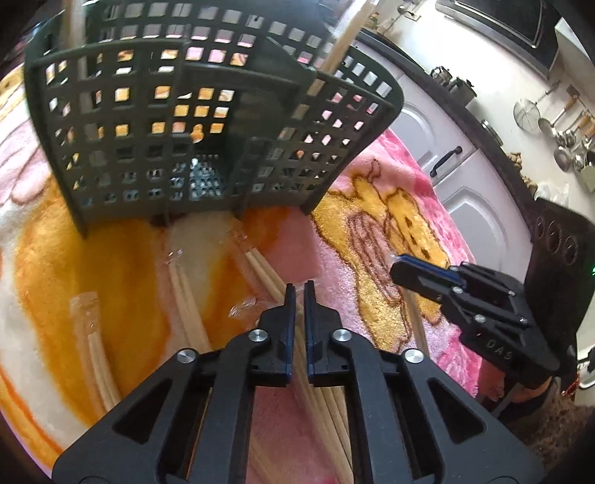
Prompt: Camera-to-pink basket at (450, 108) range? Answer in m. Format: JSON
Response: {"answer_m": null}

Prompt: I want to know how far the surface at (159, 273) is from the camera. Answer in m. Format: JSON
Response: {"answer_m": 0.111}

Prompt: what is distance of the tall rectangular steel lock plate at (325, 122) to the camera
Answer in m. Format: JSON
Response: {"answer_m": null}

